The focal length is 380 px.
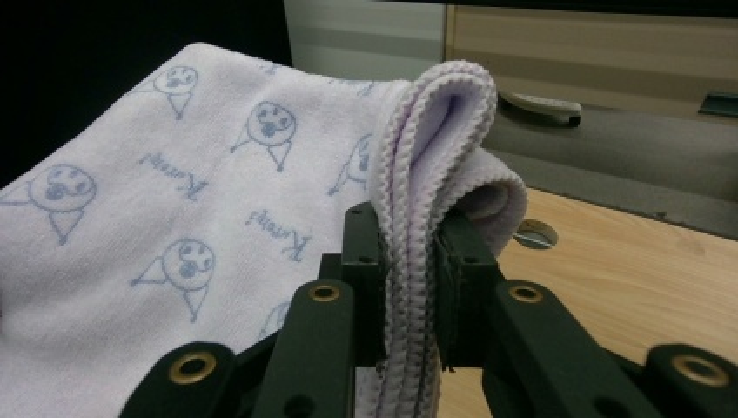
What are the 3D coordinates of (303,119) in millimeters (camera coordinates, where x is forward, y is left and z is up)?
(143, 24, 34)

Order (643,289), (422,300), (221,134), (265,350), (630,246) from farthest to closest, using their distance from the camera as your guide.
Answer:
1. (630,246)
2. (643,289)
3. (221,134)
4. (422,300)
5. (265,350)

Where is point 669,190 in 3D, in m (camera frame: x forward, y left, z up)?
(1.353, -1.085, 0.064)

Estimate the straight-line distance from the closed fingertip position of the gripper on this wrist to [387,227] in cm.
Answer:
2.2

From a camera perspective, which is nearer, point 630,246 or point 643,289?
point 643,289

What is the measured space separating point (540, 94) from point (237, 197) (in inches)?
55.22

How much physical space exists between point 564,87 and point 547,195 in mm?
976

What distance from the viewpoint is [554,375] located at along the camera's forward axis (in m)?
0.05

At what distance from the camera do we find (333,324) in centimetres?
6.2

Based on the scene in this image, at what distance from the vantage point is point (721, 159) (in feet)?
4.81

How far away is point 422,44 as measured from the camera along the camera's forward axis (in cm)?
138.1

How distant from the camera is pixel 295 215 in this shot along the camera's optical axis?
0.12m

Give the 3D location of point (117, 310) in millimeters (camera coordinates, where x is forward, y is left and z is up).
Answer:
(110, 74, -30)

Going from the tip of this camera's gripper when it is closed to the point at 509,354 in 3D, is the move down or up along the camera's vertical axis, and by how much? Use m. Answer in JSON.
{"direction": "down", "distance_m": 0.017}

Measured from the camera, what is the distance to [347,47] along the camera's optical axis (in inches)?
58.57

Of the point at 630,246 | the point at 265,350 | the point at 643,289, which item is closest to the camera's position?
the point at 265,350

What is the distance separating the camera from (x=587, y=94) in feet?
4.05

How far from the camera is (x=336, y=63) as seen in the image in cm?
154.3

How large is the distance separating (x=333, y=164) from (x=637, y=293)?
0.36 metres

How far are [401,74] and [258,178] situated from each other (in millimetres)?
1452

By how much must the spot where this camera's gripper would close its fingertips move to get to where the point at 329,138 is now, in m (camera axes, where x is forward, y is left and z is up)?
(0.023, 0.023, 0.032)

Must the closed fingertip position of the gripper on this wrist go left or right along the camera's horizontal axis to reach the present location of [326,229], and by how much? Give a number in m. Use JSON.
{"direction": "left", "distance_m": 0.022}

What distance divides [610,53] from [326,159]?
1334mm

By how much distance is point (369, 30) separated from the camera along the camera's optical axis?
4.660 ft

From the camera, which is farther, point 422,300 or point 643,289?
point 643,289

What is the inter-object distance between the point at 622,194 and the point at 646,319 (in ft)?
4.04

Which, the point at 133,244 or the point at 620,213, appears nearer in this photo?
the point at 133,244
